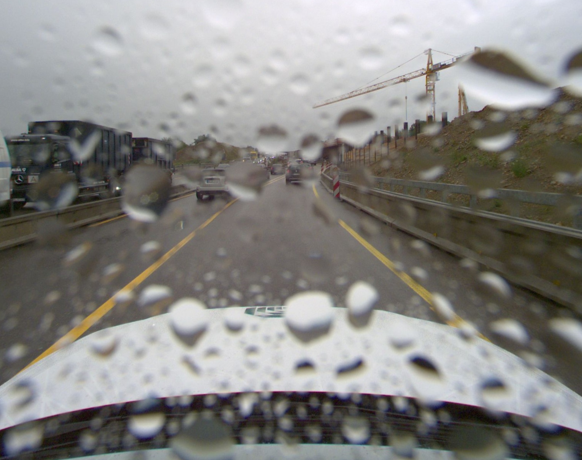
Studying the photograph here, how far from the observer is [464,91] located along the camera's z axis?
6051 centimetres

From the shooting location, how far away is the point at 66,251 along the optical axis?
7.03 meters

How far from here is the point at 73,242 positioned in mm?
7897

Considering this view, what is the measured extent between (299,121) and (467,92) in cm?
5545

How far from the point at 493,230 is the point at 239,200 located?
42.6 ft

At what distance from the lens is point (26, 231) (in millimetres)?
7728

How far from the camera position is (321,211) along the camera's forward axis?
1660cm

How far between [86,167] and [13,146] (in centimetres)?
945

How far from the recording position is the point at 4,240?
7078 millimetres

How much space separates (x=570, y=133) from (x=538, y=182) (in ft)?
12.2

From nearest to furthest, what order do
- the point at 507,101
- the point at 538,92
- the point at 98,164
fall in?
1. the point at 98,164
2. the point at 538,92
3. the point at 507,101

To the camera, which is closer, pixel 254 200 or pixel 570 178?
pixel 570 178

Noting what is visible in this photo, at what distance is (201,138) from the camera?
54.5 ft

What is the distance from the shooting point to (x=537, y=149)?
1379 centimetres

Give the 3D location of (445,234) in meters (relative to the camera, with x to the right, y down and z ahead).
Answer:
(2.78, 0.03, 7.03)

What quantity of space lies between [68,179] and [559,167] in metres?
18.0

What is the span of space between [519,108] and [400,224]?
15.8m

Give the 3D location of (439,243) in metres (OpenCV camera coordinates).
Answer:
(2.68, 0.18, 7.09)

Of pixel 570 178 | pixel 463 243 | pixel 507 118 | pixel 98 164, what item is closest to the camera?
pixel 463 243

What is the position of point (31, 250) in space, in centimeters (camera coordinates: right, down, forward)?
(-532, 39, 745)

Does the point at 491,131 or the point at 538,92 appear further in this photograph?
the point at 538,92

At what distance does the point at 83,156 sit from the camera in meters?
16.4
